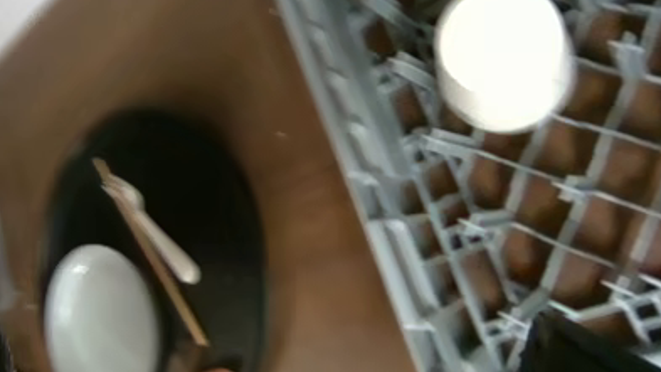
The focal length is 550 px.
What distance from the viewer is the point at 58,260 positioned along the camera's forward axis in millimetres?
657

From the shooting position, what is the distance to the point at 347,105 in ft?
1.22

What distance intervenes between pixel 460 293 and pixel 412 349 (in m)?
0.09

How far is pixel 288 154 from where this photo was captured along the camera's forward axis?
0.50 m

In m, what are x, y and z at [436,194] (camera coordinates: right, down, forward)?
(0.076, 0.005, 0.412)

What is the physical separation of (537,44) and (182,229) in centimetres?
39.7

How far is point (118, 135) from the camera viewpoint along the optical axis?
601mm

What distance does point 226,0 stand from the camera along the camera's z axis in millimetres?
537

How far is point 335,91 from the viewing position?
366 millimetres

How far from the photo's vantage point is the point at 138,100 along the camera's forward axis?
600 millimetres

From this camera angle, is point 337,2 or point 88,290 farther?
point 88,290

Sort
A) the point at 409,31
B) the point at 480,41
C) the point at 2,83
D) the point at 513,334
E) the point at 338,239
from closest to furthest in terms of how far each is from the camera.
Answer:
1. the point at 480,41
2. the point at 513,334
3. the point at 409,31
4. the point at 338,239
5. the point at 2,83

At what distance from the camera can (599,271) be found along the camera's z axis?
14.43 inches

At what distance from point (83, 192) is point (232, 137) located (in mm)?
238

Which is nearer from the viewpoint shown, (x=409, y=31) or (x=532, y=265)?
(x=532, y=265)

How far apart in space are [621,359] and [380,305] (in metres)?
0.38

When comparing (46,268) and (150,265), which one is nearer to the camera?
(150,265)

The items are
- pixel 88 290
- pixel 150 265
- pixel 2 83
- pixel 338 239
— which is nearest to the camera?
pixel 338 239

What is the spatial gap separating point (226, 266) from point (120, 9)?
0.34 meters

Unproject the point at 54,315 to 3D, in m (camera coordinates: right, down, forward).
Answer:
(-0.334, 0.158, 0.639)

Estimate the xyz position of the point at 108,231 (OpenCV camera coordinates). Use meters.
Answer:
(-0.257, 0.053, 0.612)

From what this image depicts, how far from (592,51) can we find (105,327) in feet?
1.80

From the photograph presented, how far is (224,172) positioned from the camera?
1.720 feet
